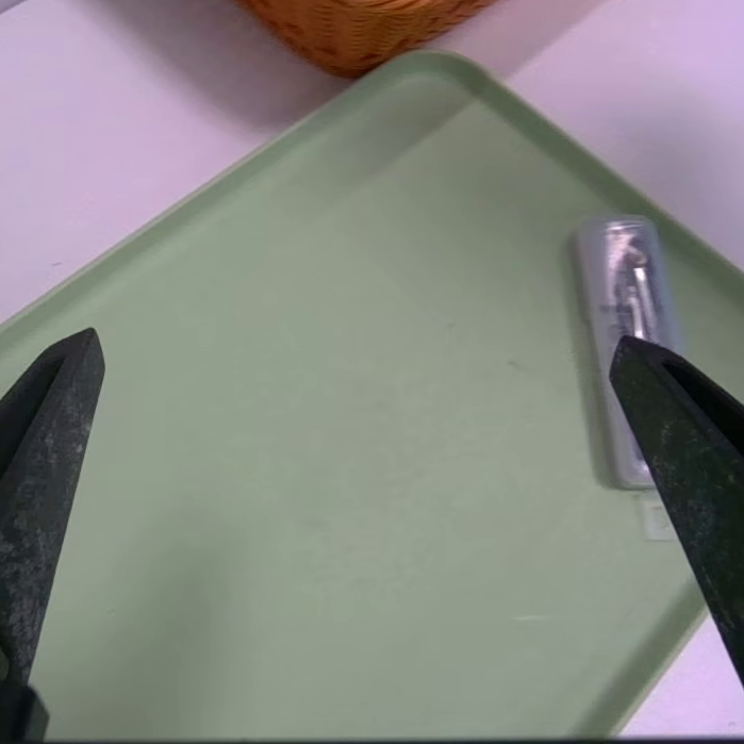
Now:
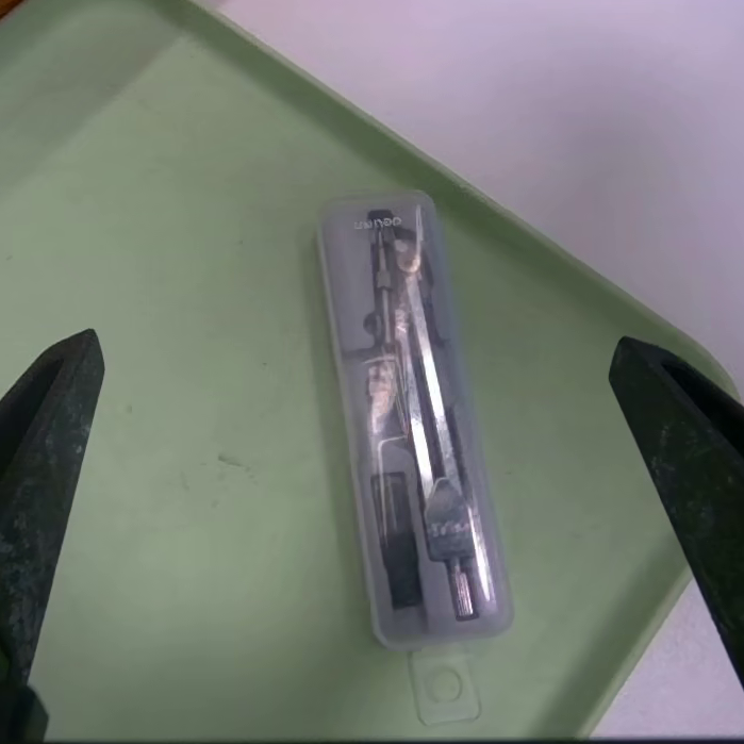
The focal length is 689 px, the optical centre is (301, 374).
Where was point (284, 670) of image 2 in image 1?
[553, 504]
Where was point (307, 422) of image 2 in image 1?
[565, 355]
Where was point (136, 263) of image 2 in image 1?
[450, 241]
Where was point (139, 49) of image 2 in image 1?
[445, 106]
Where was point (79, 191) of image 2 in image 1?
[409, 190]
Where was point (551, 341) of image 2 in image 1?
[723, 329]
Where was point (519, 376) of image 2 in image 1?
[702, 348]
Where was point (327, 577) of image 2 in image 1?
[580, 452]
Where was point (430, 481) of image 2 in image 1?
hidden
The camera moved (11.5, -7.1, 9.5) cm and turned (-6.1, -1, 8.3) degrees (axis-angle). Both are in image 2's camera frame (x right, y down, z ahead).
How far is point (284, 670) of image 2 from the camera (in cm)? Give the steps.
Match in image 1: (553, 504)
Lens distortion: small
Without the rotation = (553, 504) rotated by (6.1, 1, -8.3) degrees = (575, 392)
Parallax in x = 575 − 284 = 291 px
Pixels from centre = 575 − 301 = 274 px
Depth = (focal length × move right − pixels from centre × move ahead) ÷ parallax = (689 × 11.5 − 274 × 9.5) ÷ 291 = (7923.5 − 2603) ÷ 291 = 5320.5 ÷ 291 = 18.3 cm
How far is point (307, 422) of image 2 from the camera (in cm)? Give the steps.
Match in image 1: (565, 355)
Lens distortion: small
Without the rotation = (565, 355) rotated by (6.1, 1, -8.3) degrees = (571, 241)
Parallax in x = 571 − 307 = 264 px
Pixels from centre = 571 − 301 = 270 px
Depth = (focal length × move right − pixels from centre × move ahead) ÷ parallax = (689 × 11.5 − 270 × 9.5) ÷ 264 = (7923.5 − 2565) ÷ 264 = 5358.5 ÷ 264 = 20.3 cm
